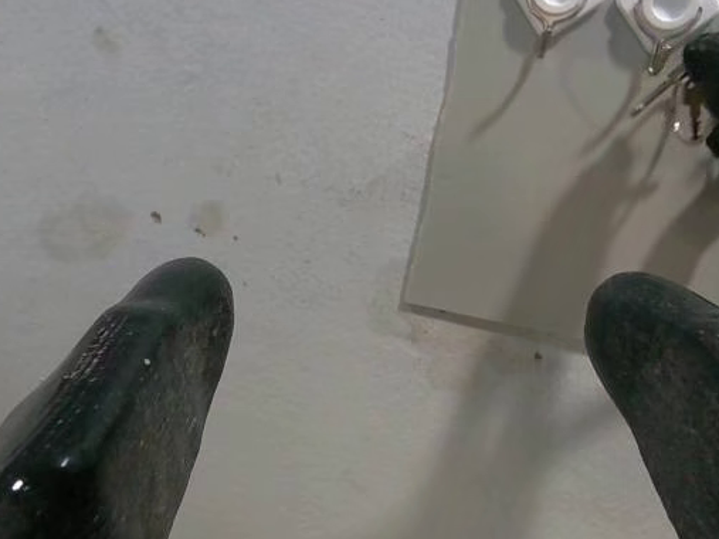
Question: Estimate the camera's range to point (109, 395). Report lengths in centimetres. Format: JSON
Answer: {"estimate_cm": 6.3}

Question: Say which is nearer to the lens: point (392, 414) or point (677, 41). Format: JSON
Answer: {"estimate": "point (677, 41)"}

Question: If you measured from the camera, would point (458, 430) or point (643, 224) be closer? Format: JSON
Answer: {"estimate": "point (643, 224)"}

